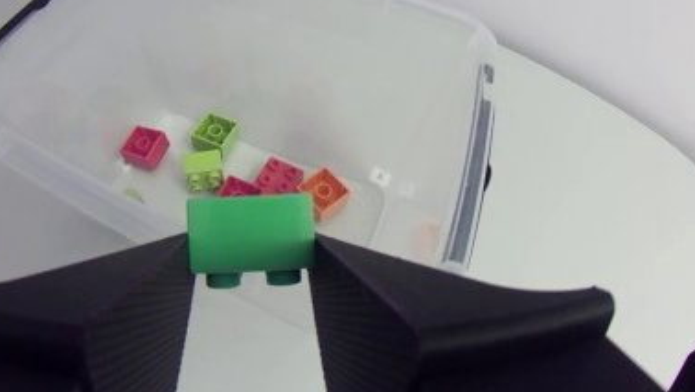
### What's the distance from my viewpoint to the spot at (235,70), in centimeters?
30.7 centimeters.

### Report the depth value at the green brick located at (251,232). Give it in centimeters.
9.9 centimeters.

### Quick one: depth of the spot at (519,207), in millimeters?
382 millimeters.

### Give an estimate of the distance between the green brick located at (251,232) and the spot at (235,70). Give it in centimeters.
24.1 centimeters.

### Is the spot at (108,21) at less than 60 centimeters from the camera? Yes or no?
Yes.

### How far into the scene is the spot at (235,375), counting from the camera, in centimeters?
27.9 centimeters.

